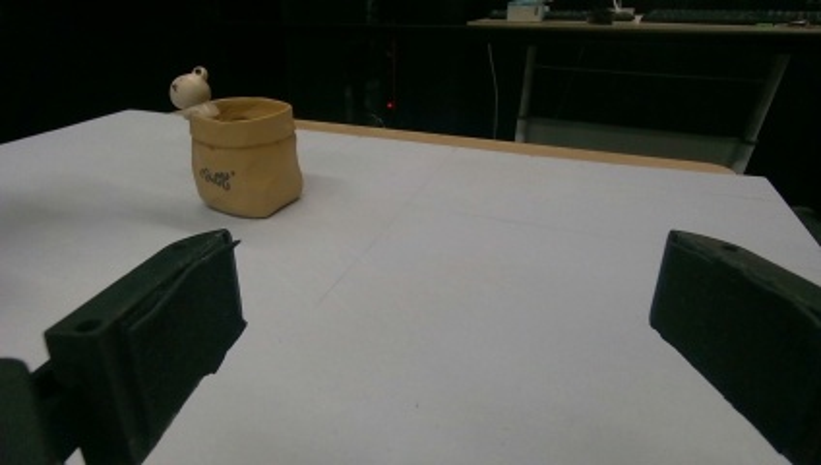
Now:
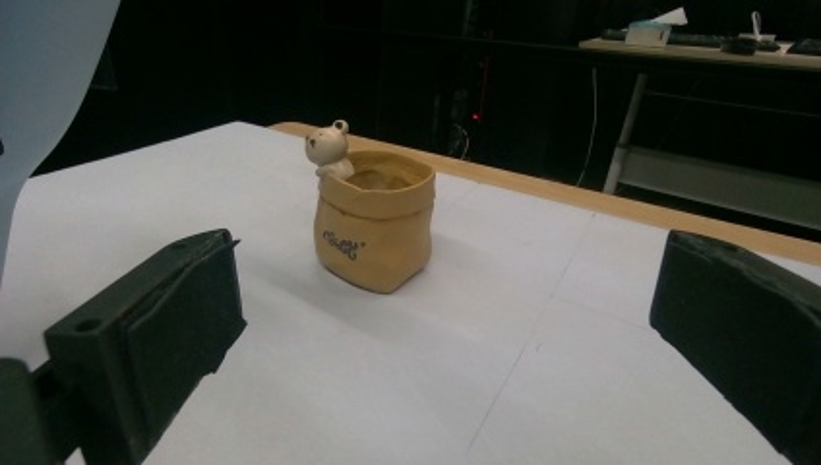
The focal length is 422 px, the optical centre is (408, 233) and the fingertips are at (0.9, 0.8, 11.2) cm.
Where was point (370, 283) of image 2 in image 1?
[247, 211]
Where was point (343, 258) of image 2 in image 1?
[220, 191]
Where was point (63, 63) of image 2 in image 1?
out of view
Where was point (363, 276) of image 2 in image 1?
[239, 204]
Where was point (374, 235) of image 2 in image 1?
[241, 162]
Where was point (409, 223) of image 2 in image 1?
[272, 151]
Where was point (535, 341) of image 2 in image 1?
[385, 235]
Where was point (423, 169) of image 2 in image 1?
[282, 106]
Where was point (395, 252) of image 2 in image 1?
[263, 177]
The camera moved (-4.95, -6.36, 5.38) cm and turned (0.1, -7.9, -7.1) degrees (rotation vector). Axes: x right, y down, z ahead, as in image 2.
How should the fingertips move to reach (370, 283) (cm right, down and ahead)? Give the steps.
Match in image 1: (247, 211)
Lens distortion: small
Corrected for the turn = (247, 211) rotated by (-0.1, 7.9, 7.1) degrees = (314, 197)
Shift in y = 197 - 283 = -86 px
Pixels from centre = 197 - 233 = -36 px
Depth = (focal length * move down - pixels from centre * move ahead) / shift = (422 * (-6.36) - (-36) * 5.38) / (-86) = (-2683.92 - (-193.68)) / (-86) = -2490.24 / (-86) = 29.0 cm
Right of the camera = (x - centre x) * depth / focal length = (370 - 408) * 29.0 / 422 = -2.6 cm
Down from the camera = (y - centre y) * depth / focal length = (283 - 233) * 29.0 / 422 = 3.4 cm
From the fingertips = (right, down, depth) - fingertips = (-2.6, 3.4, 29.0) - (0.9, 0.8, 11.2) = (-3.5, 2.6, 17.8) cm
Between the fingers? no
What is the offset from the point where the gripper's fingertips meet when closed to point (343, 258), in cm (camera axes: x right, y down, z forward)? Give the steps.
Match in image 1: (220, 191)
Lens distortion: small
Corrected for the turn = (220, 191) rotated by (-0.1, 7.9, 7.1) degrees = (292, 175)
Shift in y = 175 - 258 = -83 px
Pixels from centre = 175 - 233 = -58 px
Depth = (focal length * move down - pixels from centre * move ahead) / shift = (422 * (-6.36) - (-58) * 5.38) / (-83) = (-2683.92 - (-312.04)) / (-83) = -2371.88 / (-83) = 28.6 cm
Right of the camera = (x - centre x) * depth / focal length = (343 - 408) * 28.6 / 422 = -4.4 cm
Down from the camera = (y - centre y) * depth / focal length = (258 - 233) * 28.6 / 422 = 1.7 cm
From the fingertips = (right, down, depth) - fingertips = (-4.4, 1.7, 28.6) - (0.9, 0.8, 11.2) = (-5.3, 0.9, 17.4) cm
Between the fingers? no
